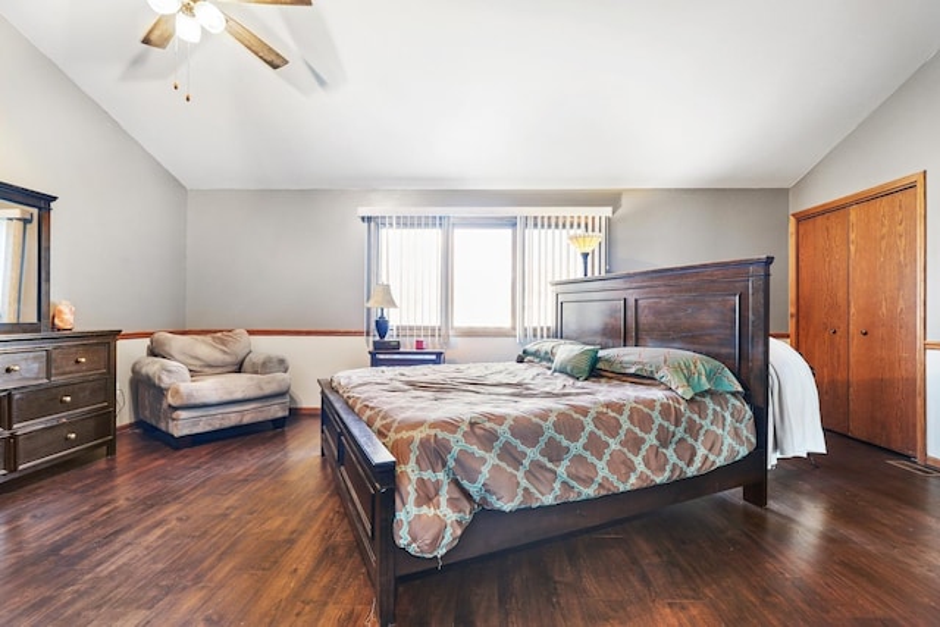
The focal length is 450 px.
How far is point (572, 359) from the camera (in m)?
2.752
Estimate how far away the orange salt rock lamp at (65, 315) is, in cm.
312.1
